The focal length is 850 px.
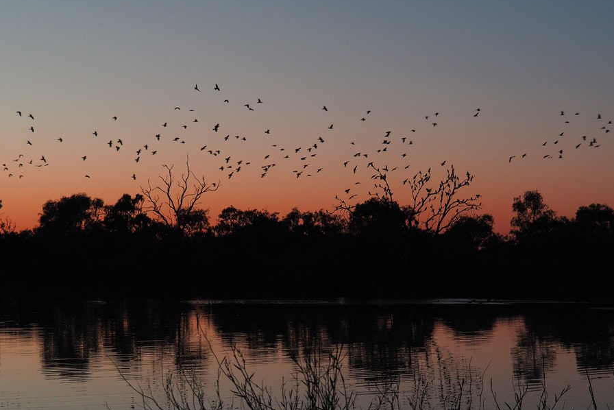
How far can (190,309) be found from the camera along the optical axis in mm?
50536

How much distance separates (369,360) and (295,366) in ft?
8.43

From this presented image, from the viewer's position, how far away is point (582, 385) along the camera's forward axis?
20303 mm

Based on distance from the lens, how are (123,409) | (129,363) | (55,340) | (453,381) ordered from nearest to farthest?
(123,409) < (453,381) < (129,363) < (55,340)

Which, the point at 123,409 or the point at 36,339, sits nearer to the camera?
the point at 123,409

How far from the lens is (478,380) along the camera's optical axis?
21121 millimetres

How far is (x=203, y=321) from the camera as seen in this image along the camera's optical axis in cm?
4006

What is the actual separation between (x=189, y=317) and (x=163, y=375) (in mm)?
22266

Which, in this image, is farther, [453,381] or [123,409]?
[453,381]

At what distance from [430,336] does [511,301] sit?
26.1 m

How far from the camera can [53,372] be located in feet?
75.0

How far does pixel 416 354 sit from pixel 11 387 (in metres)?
12.1

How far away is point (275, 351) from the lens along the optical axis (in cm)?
2727

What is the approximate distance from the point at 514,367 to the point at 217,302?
3724cm

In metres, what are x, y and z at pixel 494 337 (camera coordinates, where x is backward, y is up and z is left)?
(-32.38, -5.07, -7.17)

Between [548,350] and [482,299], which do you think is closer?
[548,350]

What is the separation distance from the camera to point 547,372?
74.7ft

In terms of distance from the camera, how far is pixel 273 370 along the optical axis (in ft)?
75.4

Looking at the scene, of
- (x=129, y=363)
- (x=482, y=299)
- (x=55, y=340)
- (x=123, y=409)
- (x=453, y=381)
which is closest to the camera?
(x=123, y=409)

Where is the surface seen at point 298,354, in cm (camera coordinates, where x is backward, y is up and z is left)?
(-2580, -453, 26)

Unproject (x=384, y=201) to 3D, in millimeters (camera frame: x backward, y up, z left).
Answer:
(-78025, 345, -7095)

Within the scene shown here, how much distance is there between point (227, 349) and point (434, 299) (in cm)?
3588

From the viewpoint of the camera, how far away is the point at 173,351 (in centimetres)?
2739
